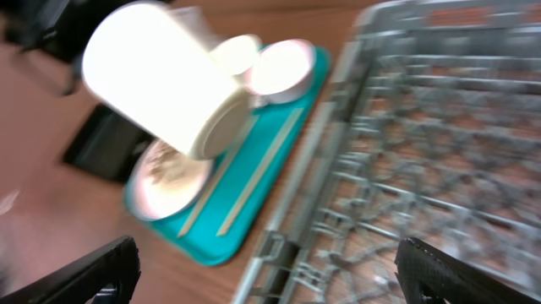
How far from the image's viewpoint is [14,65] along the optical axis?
0.721m

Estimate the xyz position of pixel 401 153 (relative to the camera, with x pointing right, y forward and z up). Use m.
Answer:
(0.172, 0.354, -0.003)

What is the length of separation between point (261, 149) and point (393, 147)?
20.3cm

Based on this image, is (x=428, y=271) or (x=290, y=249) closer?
(x=428, y=271)

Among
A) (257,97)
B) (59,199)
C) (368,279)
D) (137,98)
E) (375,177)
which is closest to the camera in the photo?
(137,98)

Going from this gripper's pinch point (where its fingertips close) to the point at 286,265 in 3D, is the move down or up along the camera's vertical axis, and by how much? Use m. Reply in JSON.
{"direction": "down", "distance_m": 0.100}

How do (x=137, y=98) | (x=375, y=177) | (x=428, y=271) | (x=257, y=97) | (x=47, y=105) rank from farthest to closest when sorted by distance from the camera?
(x=47, y=105) → (x=257, y=97) → (x=375, y=177) → (x=137, y=98) → (x=428, y=271)

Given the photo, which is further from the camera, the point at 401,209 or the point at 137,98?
the point at 401,209

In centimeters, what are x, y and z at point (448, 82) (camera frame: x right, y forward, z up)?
(23.9, 36.0, 9.1)

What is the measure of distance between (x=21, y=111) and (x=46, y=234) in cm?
37.2

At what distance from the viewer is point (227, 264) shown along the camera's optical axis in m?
0.393

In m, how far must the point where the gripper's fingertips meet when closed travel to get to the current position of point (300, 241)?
0.245

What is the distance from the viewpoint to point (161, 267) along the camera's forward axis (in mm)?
444

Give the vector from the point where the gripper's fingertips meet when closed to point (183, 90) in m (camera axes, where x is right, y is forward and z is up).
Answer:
(-0.066, 0.119, 0.082)

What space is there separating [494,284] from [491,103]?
35.7 centimetres

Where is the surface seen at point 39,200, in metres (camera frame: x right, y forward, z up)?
(-0.615, 0.729, -0.134)

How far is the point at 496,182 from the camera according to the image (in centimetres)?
29.0

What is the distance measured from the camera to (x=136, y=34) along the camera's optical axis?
0.678 feet

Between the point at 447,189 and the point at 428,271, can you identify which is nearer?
the point at 428,271

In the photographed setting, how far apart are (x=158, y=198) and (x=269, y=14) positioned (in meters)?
0.485

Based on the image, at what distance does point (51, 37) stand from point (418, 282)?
0.891 ft

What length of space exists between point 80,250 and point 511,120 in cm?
74.6

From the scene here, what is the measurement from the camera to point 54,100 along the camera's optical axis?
81.6 centimetres

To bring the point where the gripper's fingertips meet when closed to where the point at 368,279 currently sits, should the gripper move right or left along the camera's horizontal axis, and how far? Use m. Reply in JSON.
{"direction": "right", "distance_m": 0.113}

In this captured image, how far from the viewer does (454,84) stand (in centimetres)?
35.7

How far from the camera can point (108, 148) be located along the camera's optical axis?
690mm

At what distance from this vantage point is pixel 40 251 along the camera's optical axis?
2.020 feet
